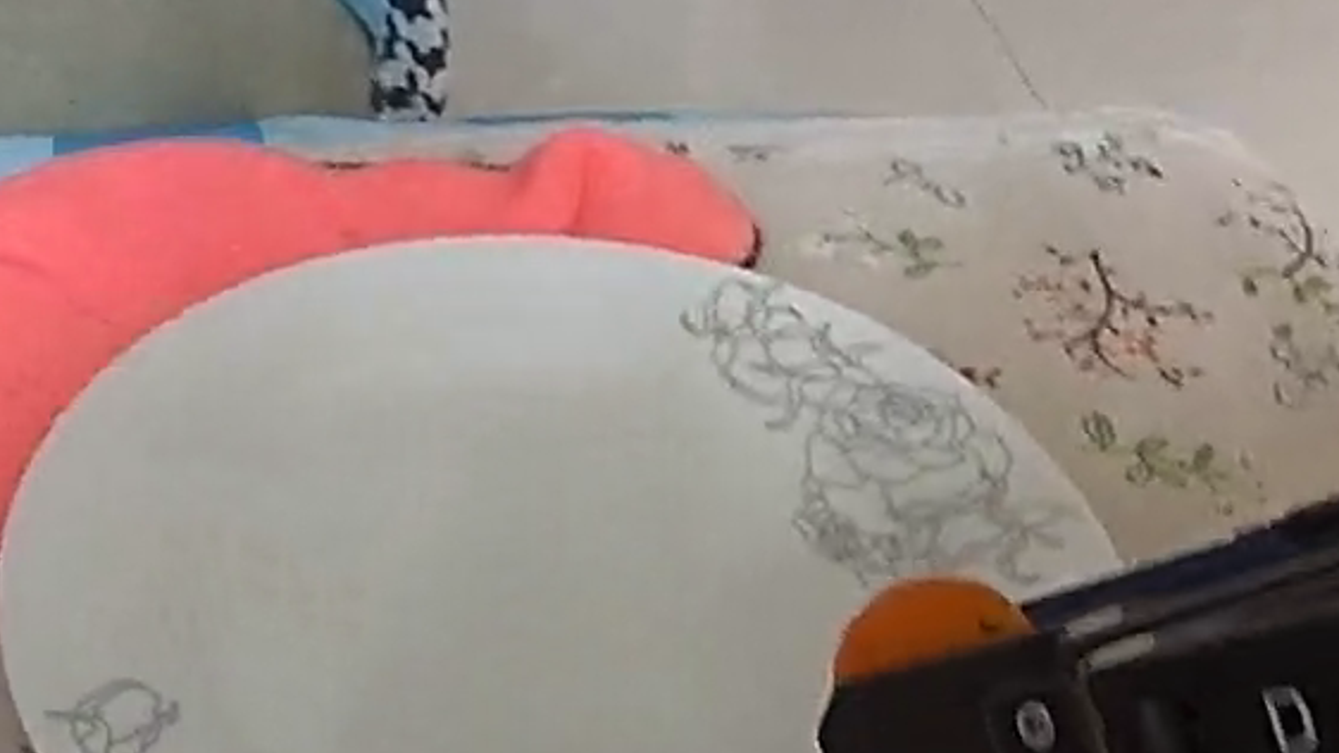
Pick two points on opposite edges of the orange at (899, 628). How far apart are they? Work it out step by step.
Actual span ≈ 2.3 cm
Edge pixels: (840, 645), (1007, 598)
Apparent span = sqrt((1007 - 840)^2 + (645 - 598)^2) = 173 px
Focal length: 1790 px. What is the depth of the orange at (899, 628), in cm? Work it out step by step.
Distance = focal length * actual span / apparent span = 1790 * 2.3 / 173 = 23.8 cm
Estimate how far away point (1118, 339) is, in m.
0.412
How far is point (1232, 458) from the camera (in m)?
0.380
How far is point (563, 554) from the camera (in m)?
0.329
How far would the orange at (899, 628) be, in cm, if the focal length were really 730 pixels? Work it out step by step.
Distance = focal length * actual span / apparent span = 730 * 2.3 / 173 = 9.7 cm
